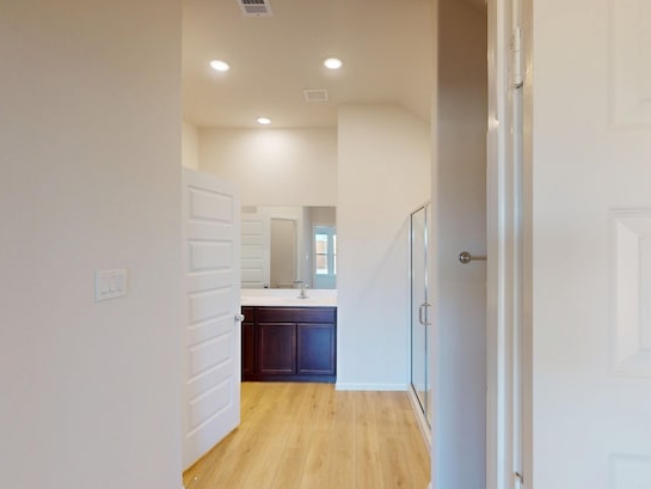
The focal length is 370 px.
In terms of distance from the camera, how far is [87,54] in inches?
54.4

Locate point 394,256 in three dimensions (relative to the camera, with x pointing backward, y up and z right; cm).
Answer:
(-362, -12, 69)

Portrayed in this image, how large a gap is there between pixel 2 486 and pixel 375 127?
343cm

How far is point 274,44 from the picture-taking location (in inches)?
103

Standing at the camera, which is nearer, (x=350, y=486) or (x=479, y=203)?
(x=479, y=203)

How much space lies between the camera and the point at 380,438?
2.66 m

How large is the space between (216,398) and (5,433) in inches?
63.9

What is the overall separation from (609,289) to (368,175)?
3.16m

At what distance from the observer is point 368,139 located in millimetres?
3645

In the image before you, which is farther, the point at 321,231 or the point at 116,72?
the point at 321,231

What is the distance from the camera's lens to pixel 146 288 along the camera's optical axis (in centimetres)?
174

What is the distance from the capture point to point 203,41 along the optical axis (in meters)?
2.61

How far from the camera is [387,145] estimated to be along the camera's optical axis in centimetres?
364

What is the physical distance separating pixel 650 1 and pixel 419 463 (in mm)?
2495

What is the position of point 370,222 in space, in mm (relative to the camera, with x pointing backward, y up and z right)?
(-3642, 210, 454)

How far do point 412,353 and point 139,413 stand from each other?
2442 millimetres

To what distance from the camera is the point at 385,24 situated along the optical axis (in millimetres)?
2365

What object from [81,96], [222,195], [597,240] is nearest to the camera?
[597,240]

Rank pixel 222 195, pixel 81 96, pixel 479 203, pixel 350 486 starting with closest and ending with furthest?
pixel 81 96
pixel 479 203
pixel 350 486
pixel 222 195

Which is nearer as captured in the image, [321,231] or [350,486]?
[350,486]

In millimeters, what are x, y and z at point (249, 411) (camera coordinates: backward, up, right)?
(-3151, -1396, -629)

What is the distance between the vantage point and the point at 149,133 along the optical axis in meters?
1.76

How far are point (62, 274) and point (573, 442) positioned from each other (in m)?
1.45
